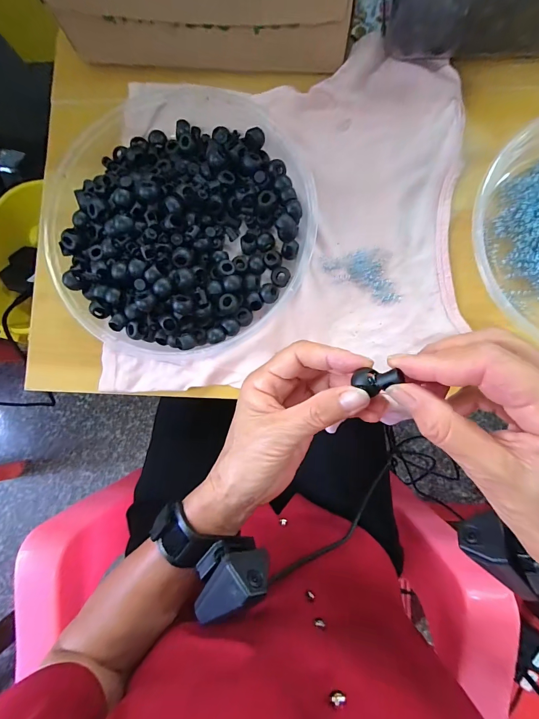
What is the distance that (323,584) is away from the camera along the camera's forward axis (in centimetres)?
30.3

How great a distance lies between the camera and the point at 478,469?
0.514 ft

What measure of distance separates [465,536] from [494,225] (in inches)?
10.15

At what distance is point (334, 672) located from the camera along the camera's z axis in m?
0.208

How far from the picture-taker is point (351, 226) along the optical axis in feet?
0.992

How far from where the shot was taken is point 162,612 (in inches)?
10.23

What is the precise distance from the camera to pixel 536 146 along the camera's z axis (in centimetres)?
28.2

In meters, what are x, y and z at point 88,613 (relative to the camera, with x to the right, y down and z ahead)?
(-0.146, 0.205, 0.264)

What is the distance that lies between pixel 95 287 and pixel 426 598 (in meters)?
0.479

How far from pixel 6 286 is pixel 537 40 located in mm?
714

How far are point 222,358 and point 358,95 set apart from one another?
0.279 m

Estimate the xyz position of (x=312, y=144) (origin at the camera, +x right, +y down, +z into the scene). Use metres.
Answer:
(0.040, -0.202, 0.306)

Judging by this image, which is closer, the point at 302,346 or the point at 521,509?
the point at 521,509

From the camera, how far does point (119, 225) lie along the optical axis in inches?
10.56

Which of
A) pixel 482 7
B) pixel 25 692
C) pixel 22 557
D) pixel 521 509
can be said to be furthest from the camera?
pixel 22 557

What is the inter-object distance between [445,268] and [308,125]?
7.25 inches

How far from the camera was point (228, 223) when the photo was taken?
304 mm

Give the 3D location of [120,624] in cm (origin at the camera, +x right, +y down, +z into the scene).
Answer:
(-11.2, 20.0, 24.7)

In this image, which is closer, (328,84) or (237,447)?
(237,447)

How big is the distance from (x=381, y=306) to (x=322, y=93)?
0.210 meters

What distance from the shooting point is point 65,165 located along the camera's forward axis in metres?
0.296

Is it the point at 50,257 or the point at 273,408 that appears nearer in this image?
the point at 273,408

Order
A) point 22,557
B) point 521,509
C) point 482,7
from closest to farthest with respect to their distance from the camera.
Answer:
point 521,509
point 482,7
point 22,557
